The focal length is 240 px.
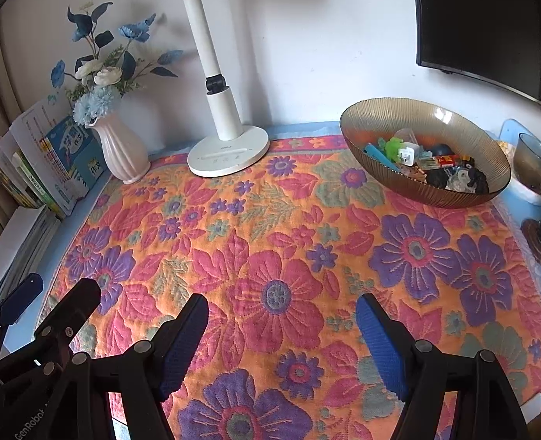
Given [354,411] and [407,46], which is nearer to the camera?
[354,411]

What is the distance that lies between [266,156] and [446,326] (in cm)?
36.1

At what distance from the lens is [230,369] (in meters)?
0.182

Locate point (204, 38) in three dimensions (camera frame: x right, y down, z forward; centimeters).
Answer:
(-10.9, -29.5, 29.8)

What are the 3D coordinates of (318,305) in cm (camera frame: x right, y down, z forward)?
(4.5, 8.0, 21.3)

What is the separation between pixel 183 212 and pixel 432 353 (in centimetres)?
34.5

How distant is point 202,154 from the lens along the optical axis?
1.381 ft

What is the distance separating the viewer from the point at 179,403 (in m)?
0.161

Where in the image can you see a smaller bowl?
(531, 160)

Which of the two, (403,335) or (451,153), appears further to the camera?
(451,153)

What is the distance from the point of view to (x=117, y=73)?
11.82 inches

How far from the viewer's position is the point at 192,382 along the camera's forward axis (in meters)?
0.176

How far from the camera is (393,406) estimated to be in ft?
0.431

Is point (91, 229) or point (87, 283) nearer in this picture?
point (87, 283)

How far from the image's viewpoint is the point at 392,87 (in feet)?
1.323

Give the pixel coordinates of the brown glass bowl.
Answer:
[426, 121]

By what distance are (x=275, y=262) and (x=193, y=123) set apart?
412 mm

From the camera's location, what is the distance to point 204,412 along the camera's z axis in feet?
0.506

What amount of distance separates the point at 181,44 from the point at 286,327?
521 millimetres
